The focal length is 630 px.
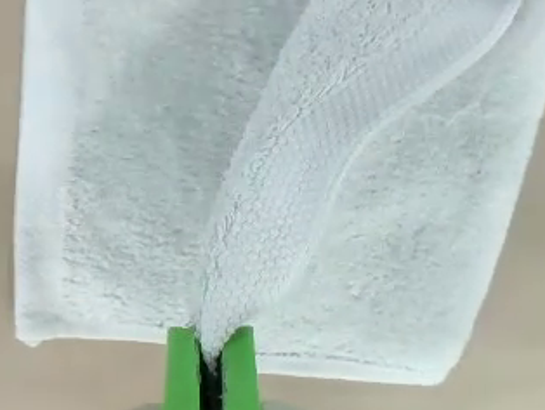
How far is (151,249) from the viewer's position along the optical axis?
0.218 meters

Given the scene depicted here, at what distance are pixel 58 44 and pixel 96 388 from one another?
0.131m

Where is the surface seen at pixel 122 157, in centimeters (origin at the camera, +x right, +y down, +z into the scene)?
(-5.0, -1.6, 20.6)

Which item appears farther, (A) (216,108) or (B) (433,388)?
(B) (433,388)

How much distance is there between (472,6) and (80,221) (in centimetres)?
14.8

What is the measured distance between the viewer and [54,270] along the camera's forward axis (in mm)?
214

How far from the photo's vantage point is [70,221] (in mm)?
210

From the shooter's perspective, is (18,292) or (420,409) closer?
(18,292)

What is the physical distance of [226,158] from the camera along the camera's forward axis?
0.213 m

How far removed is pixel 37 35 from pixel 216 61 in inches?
2.34

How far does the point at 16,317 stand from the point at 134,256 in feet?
0.169

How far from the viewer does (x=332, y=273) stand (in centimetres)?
23.1

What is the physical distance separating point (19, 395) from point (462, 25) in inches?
8.25

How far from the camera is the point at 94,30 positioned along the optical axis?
0.630 ft

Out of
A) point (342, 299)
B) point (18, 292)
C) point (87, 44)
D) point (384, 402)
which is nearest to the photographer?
point (87, 44)

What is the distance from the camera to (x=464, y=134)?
0.224 metres

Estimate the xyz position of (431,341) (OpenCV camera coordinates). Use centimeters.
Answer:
(6.6, 5.6, 25.2)

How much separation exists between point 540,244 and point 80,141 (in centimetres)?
18.6

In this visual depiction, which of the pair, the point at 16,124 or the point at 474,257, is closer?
the point at 16,124

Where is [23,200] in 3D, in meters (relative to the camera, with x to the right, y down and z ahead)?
(-0.085, -0.001, 0.204)

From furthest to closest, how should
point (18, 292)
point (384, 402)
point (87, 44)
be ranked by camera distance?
point (384, 402)
point (18, 292)
point (87, 44)

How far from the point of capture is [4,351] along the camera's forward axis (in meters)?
0.221

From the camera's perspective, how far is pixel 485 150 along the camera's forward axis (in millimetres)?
228
